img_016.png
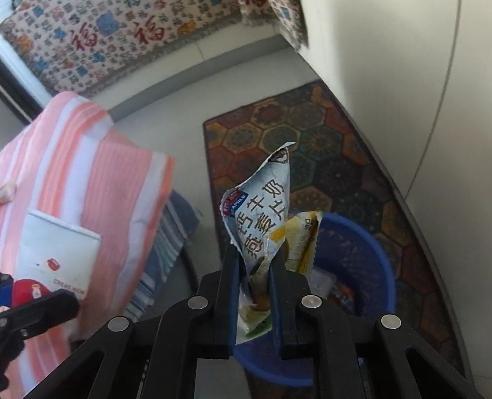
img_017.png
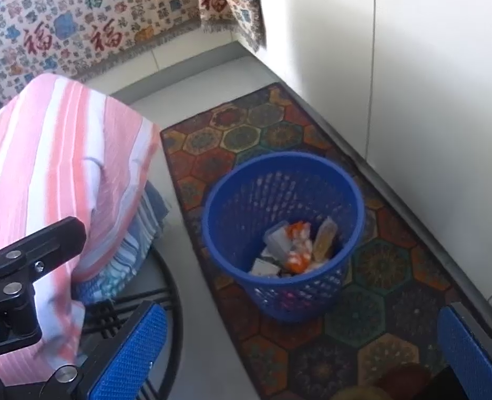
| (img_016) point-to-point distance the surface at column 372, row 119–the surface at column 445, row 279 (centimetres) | 36.5 |
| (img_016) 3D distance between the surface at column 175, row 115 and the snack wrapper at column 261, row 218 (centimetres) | 102.0 |
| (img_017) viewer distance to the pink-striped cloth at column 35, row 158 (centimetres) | 35.4 |
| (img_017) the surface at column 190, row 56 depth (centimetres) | 124.9 |
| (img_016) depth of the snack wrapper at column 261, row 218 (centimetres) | 10.6 |
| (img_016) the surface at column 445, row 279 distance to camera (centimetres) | 36.4 |
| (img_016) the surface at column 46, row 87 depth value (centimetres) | 82.1 |
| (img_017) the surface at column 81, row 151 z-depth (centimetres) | 33.5 |
